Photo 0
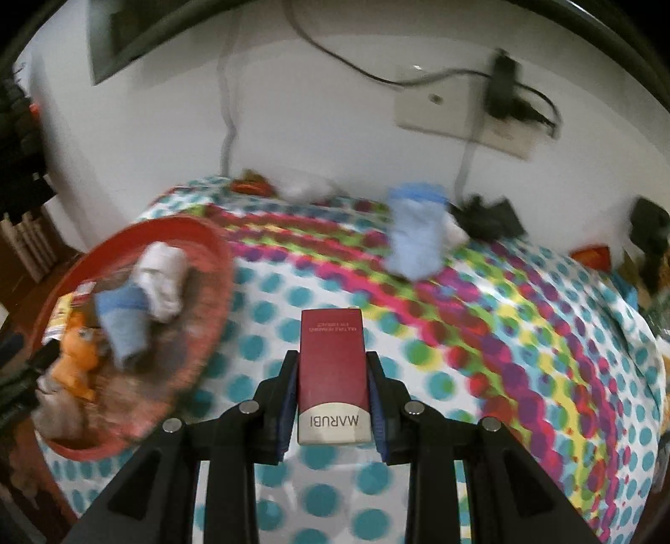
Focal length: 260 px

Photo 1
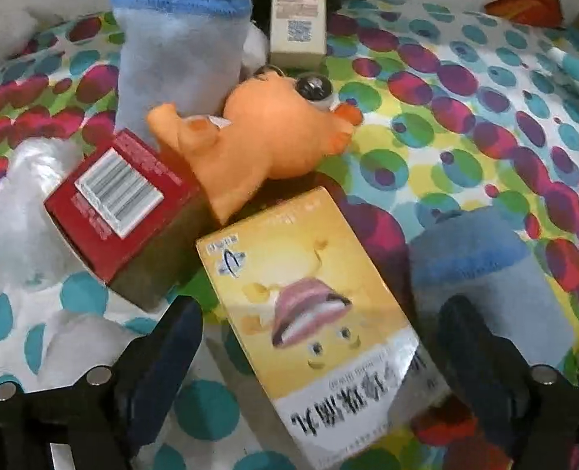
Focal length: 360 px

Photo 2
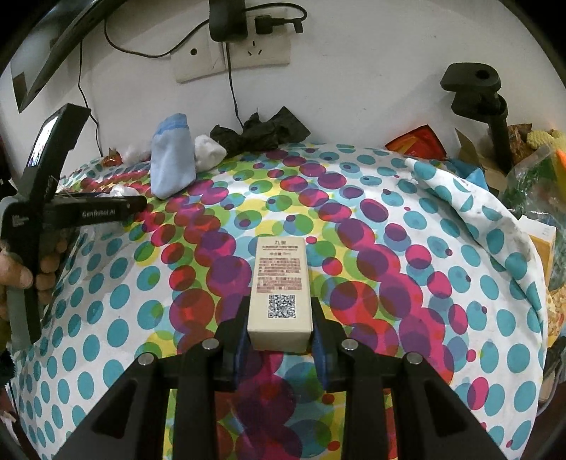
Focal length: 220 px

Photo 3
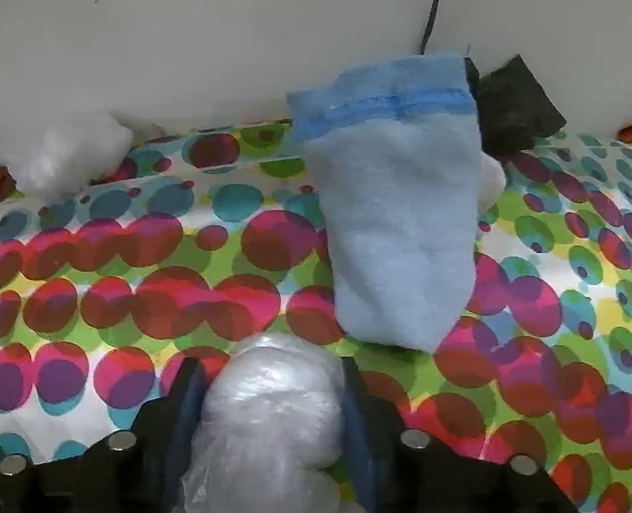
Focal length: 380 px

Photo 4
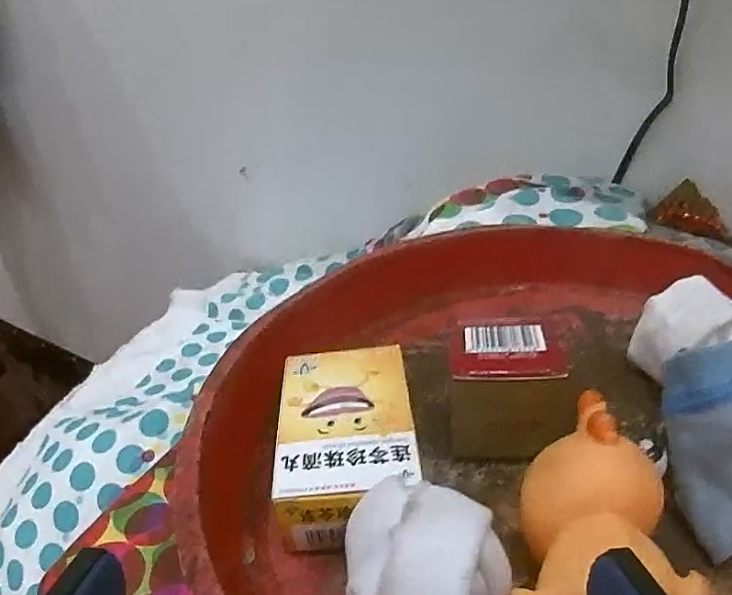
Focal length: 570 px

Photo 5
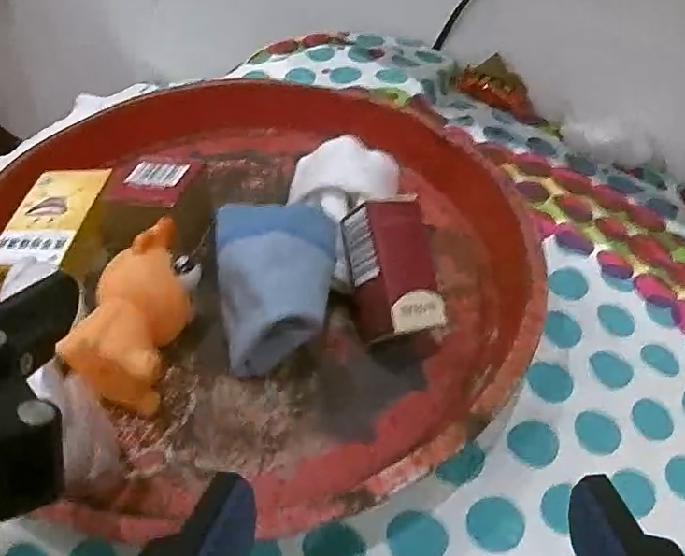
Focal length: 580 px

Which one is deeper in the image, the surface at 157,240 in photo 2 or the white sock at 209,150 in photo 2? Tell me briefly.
The white sock at 209,150 in photo 2 is further away.

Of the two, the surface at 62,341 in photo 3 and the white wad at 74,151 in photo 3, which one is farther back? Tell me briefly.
The white wad at 74,151 in photo 3 is more distant.

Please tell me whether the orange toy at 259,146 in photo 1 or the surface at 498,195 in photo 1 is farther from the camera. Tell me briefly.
Probably the surface at 498,195 in photo 1.

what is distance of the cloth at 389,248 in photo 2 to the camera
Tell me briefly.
Around 15.3 centimeters.

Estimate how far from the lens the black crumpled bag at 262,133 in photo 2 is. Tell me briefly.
Somewhere near 25.2 centimeters.

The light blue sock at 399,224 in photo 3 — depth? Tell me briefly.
Its depth is about 11.3 centimeters.

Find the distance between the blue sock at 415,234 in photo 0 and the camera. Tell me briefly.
It's about 23.3 centimeters away.

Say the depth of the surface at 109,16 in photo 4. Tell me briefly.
Around 69.3 centimeters.

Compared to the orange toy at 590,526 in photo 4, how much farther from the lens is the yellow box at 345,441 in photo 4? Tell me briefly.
The gap is 5.8 centimeters.

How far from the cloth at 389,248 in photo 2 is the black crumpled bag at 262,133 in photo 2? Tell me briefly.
About 20.6 centimeters apart.

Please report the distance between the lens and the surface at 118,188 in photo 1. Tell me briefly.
About 11.0 centimeters.

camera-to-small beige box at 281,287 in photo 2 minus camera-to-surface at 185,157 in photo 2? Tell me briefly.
Approximately -10.7 centimeters.

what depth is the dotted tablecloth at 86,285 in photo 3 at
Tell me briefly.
Its depth is about 14.6 centimeters.

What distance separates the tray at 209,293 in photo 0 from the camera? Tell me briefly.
Maybe 24.5 centimeters.

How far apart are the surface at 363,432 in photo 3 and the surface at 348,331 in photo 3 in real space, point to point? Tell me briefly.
Looks like 5.2 centimeters.

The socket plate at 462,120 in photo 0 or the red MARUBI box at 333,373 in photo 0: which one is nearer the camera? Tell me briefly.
The red MARUBI box, I think.

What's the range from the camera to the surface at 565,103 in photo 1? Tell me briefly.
Somewhere near 20.3 centimeters.

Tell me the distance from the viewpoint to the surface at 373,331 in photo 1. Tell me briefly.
Maybe 10.6 centimeters.

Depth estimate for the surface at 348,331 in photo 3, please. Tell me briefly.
13.2 centimeters from the camera.

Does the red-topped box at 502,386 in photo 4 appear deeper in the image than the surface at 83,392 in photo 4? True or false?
false

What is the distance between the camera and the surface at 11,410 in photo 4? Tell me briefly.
It's 132.4 centimeters away.

